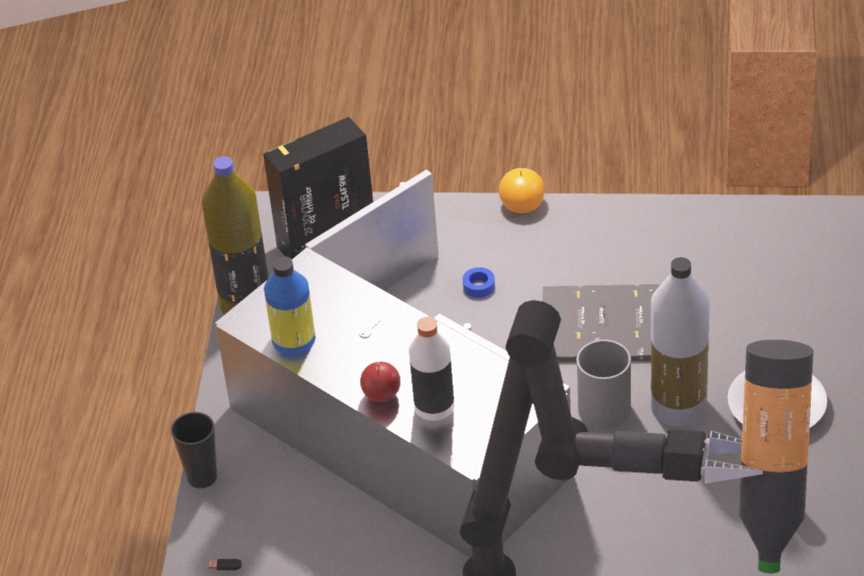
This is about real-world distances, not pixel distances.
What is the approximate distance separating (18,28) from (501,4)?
119.6cm

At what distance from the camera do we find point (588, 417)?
12.329 ft

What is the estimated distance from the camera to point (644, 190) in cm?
538.3

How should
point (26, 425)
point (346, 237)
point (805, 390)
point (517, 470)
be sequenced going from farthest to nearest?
point (26, 425) > point (346, 237) > point (517, 470) > point (805, 390)

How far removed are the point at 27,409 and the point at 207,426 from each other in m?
1.416

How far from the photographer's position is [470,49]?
18.960 feet

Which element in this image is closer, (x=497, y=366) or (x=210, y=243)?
(x=497, y=366)

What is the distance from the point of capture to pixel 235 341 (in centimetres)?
369.6

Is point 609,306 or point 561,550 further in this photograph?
point 609,306

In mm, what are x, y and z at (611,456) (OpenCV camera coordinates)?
(240, 226, 3215)

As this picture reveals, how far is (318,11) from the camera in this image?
5.921 metres

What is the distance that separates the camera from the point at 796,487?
3176mm

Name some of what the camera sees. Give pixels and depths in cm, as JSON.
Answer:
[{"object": "box", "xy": [317, 183], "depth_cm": 398.1}, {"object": "bottle", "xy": [289, 309], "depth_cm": 358.6}]

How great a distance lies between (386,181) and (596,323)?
1618mm

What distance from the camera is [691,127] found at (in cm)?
552.6

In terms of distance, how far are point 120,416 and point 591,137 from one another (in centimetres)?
129.9

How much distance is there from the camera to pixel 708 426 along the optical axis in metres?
3.754

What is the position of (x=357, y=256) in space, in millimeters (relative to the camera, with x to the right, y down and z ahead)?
(-121, -52, 3912)
